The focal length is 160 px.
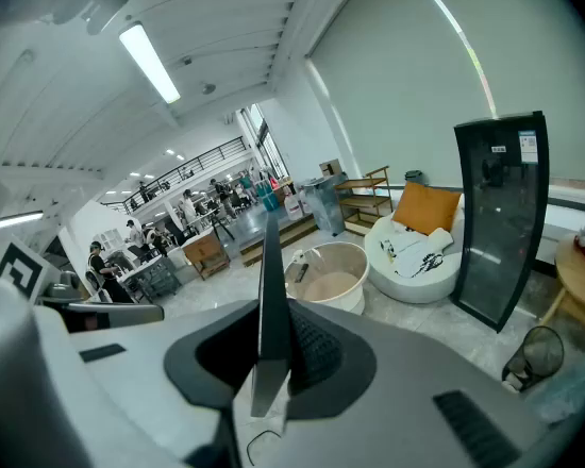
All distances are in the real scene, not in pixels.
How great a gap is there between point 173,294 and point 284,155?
13.514 feet

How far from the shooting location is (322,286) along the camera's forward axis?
1.291 metres

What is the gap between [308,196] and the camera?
2456 millimetres

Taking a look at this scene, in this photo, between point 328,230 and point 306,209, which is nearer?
point 328,230

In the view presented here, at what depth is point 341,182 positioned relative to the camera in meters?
2.152

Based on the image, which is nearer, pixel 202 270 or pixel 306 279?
pixel 306 279

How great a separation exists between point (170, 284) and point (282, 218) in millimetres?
2775

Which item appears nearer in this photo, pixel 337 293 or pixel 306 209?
pixel 337 293

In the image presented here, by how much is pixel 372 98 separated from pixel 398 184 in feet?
3.382

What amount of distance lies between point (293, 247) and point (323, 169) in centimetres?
133.1

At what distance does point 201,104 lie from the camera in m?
2.064

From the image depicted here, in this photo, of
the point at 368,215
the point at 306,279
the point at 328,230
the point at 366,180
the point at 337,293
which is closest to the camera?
the point at 337,293

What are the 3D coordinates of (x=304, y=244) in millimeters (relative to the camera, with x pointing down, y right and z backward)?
(159, 192, -2520)

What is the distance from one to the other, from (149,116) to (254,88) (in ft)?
6.352

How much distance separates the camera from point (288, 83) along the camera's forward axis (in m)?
2.002

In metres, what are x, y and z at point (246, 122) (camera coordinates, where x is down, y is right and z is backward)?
(-4.153, -1.680, -5.086)

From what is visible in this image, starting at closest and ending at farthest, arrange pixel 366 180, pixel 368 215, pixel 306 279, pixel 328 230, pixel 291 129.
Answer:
pixel 306 279 → pixel 366 180 → pixel 368 215 → pixel 328 230 → pixel 291 129

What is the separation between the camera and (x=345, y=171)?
2197 millimetres

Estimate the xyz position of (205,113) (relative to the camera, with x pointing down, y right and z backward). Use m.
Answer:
(-2.164, -1.529, -2.206)

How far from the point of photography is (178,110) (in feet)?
5.987

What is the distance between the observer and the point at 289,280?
1.200m

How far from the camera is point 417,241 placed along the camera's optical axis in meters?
1.182

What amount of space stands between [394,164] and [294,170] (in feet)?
8.753
